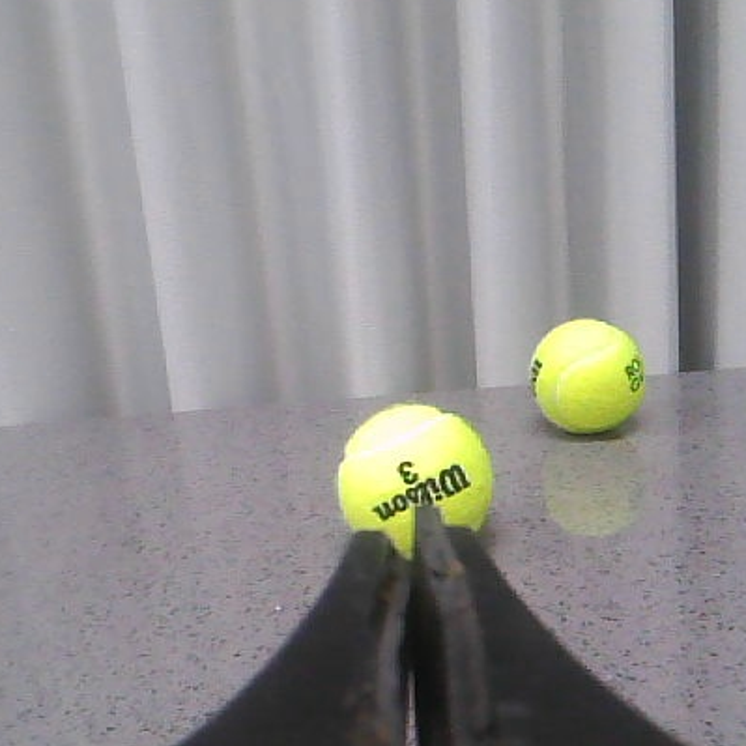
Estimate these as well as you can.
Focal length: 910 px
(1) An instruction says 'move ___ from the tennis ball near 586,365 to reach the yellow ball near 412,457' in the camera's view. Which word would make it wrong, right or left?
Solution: Right
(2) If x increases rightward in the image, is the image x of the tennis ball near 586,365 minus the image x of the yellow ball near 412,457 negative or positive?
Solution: Positive
